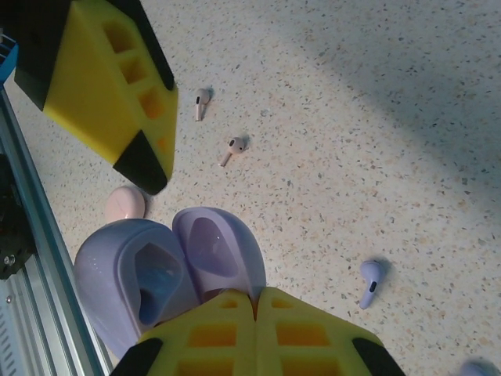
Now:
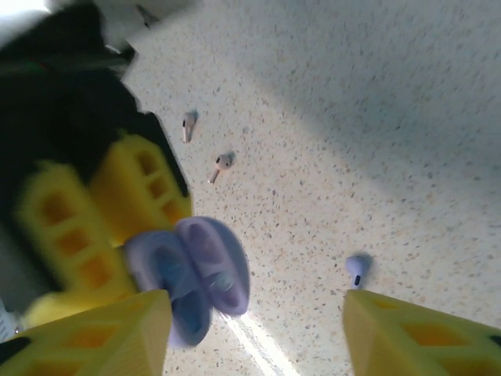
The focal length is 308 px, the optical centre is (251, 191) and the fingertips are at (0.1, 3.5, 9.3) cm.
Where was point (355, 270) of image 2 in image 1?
[372, 275]
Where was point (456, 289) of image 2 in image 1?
[482, 307]
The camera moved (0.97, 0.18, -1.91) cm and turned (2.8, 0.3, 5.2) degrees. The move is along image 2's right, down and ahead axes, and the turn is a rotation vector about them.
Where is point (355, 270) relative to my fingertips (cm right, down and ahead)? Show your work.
In image 1: (372, 275)
Lens distortion: small
Without the rotation = (372, 275) rotated by (-2.8, -0.3, -5.2) degrees = (380, 280)
Parallax in x = 380 - 355 = 25 px
Pixels from centre = 380 - 251 = 129 px
Depth = (focal length * move right - pixels from centre * move ahead) / parallax = (308 * 0.97 - 129 * (-1.91)) / 25 = (298.76 - (-246.39)) / 25 = 545.15 / 25 = 21.8 cm
Right of the camera = (x - centre x) * depth / focal length = (355 - 251) * 21.8 / 308 = 7.4 cm
Down from the camera = (y - centre y) * depth / focal length = (270 - 191) * 21.8 / 308 = 5.6 cm
From the fingertips = (right, down, depth) - fingertips = (7.4, 5.6, 21.8) - (0.1, 3.5, 9.3) = (7.3, 2.1, 12.5) cm
Between the fingers? no
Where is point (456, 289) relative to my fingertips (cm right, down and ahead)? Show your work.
In image 1: (482, 307)
Lens distortion: small
Without the rotation = (482, 307) rotated by (-2.8, -0.3, -5.2) degrees = (494, 302)
Parallax in x = 494 - 456 = 38 px
Pixels from centre = 494 - 251 = 243 px
Depth = (focal length * move right - pixels from centre * move ahead) / parallax = (308 * 0.97 - 243 * (-1.91)) / 38 = (298.76 - (-464.13)) / 38 = 762.89 / 38 = 20.1 cm
Right of the camera ~ 13.6 cm
Down from the camera ~ 6.5 cm
From the fingertips = (right, down, depth) - fingertips = (13.6, 6.5, 20.1) - (0.1, 3.5, 9.3) = (13.5, 3.0, 10.8) cm
Between the fingers? no
